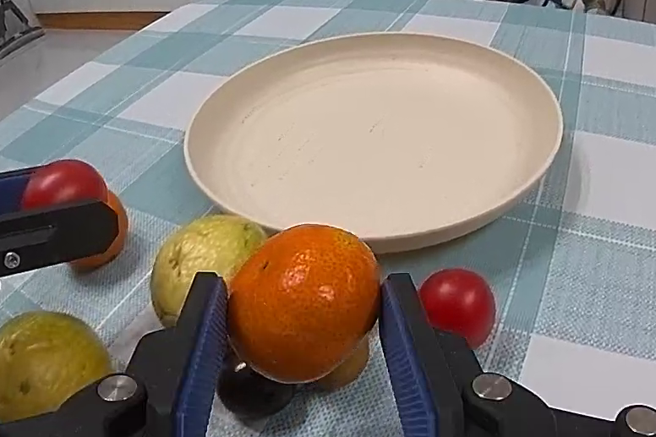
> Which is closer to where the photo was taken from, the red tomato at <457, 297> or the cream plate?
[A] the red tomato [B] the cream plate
[A]
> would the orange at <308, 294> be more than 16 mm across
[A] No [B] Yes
[B]
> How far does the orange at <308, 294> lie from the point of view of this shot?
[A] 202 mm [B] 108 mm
[B]
